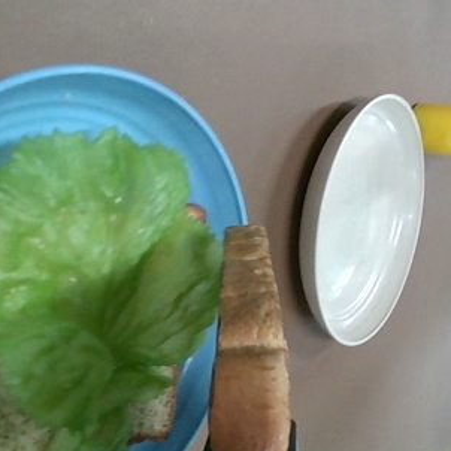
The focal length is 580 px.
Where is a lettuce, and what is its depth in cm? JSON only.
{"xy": [76, 257], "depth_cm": 20.8}
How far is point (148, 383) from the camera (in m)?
0.23
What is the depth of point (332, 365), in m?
0.50
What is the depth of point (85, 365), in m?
0.21
